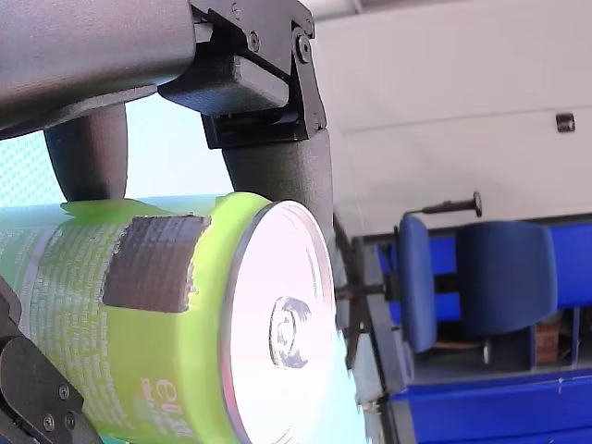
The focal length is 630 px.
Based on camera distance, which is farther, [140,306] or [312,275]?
[312,275]

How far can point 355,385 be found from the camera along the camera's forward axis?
2494 mm

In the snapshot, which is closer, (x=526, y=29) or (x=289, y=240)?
(x=289, y=240)

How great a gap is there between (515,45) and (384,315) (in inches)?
51.68

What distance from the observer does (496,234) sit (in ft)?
7.01

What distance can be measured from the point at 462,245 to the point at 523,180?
1.239ft

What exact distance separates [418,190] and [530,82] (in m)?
0.66

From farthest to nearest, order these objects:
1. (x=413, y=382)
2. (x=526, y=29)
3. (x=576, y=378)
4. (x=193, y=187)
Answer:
1. (x=413, y=382)
2. (x=576, y=378)
3. (x=526, y=29)
4. (x=193, y=187)

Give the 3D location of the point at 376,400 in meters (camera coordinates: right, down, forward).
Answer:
(0.550, 0.658, 2.692)

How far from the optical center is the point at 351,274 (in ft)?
7.85

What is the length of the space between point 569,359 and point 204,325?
301.7 centimetres

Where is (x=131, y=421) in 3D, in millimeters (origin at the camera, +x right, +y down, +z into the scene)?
(-23, 32, 113)

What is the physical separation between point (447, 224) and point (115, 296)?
243.5 cm

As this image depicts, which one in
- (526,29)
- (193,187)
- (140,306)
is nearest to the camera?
(140,306)

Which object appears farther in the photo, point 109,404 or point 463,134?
point 463,134

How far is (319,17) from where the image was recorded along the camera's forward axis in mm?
2245

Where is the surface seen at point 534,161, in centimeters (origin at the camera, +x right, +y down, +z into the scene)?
(109.5, -35.8, 218.0)

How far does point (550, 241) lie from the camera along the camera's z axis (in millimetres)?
2123

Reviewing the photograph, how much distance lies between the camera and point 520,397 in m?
2.75

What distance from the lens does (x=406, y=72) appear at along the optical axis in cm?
221.1

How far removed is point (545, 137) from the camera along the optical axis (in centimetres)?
212.4

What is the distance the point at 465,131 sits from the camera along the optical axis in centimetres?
222.7

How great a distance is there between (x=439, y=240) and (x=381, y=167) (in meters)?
0.38
